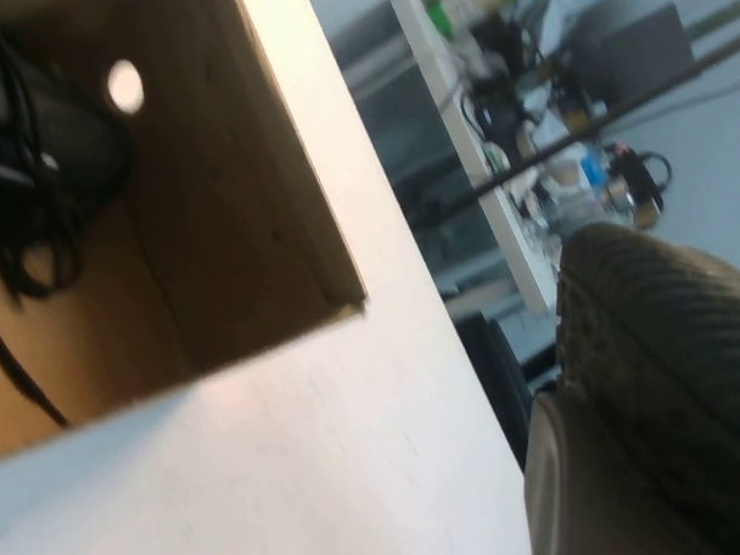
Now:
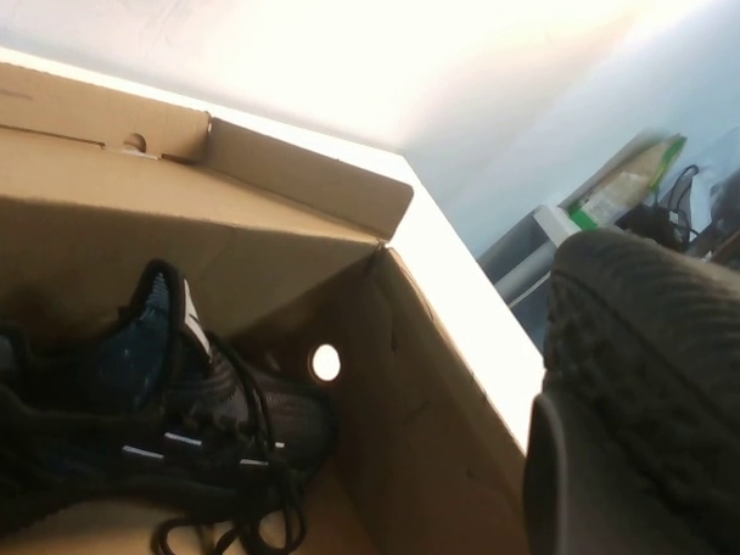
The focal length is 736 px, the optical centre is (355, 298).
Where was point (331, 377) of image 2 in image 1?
[132, 109]
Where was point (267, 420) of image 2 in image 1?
[33, 125]
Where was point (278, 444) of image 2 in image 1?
[47, 159]
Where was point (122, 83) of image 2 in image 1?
out of view
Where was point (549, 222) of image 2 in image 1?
[405, 12]
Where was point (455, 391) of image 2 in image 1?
[273, 137]
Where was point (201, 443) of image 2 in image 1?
out of view
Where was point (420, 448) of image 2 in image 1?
[225, 198]
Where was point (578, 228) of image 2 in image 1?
[434, 25]
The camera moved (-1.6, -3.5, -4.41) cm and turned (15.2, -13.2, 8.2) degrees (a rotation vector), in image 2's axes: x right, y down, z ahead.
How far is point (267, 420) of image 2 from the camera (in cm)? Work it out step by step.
Match in image 1: (33, 125)
Lens distortion: small
Corrected for the turn = (33, 125) rotated by (-15.2, 13.2, -8.2) degrees = (218, 360)
Parallax in y = 360 - 420 = -60 px
Pixels from centre = 360 - 298 = 62 px
Depth = (focal length * move down - pixels from centre * move ahead) / parallax = (736 * (-3.5) - 62 * (-4.41)) / (-60) = (-2576 - (-273.42)) / (-60) = -2302.58 / (-60) = 38.4 cm
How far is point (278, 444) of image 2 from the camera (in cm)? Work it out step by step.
Match in image 1: (47, 159)
Lens distortion: small
Corrected for the turn = (47, 159) rotated by (-15.2, 13.2, -8.2) degrees = (232, 389)
Parallax in y = 389 - 444 = -55 px
Pixels from centre = 389 - 298 = 91 px
Depth = (focal length * move down - pixels from centre * move ahead) / parallax = (736 * (-3.5) - 91 * (-4.41)) / (-55) = (-2576 - (-401.31)) / (-55) = -2174.69 / (-55) = 39.5 cm
